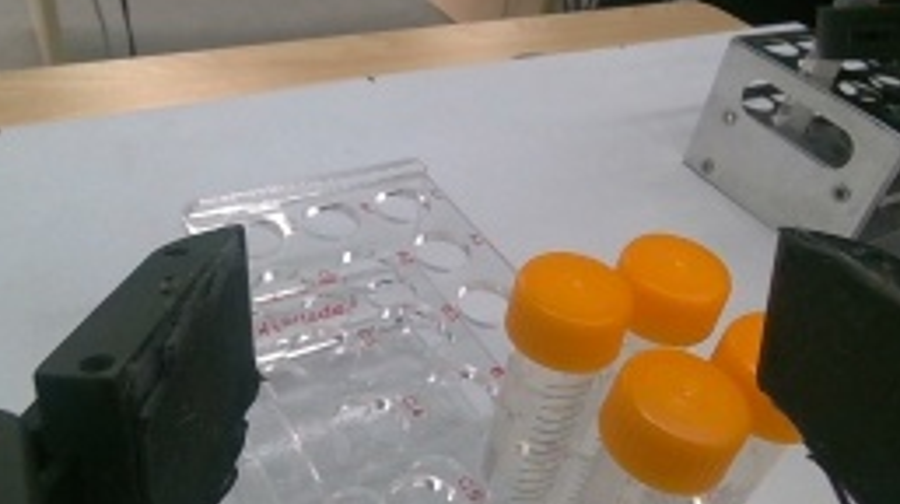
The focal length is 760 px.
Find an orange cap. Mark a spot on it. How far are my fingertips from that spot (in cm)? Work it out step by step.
Where the fingertips would meet: pixel (497, 279), depth ≈ 11.2 cm
Orange cap: pixel (674, 414), depth ≈ 11.1 cm
Ahead = object depth - fingertip depth = 11.1 - 11.2 = -0.1 cm
Right of the fingertips ≈ 2.6 cm
Down from the fingertips ≈ 2.0 cm
Total distance = √(ahead² + right² + down²) = √((-0.1)² + 2.6² + 2.0²) = 3.3 cm
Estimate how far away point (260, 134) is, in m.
0.386
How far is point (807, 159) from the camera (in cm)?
35.5
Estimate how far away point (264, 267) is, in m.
0.204
